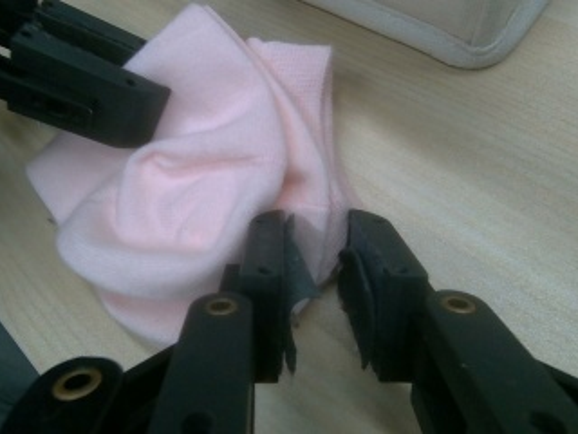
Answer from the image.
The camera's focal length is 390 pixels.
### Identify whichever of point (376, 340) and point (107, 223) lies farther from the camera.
Farther: point (107, 223)

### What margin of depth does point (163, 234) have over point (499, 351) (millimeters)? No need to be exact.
The gap is 37 mm.

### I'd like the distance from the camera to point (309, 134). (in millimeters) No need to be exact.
Looks like 94 mm.

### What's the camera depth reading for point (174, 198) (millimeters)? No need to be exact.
Roughly 95 mm.

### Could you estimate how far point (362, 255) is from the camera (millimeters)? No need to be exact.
Around 81 mm.

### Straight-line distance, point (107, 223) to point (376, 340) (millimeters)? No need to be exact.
Looks like 70 mm.

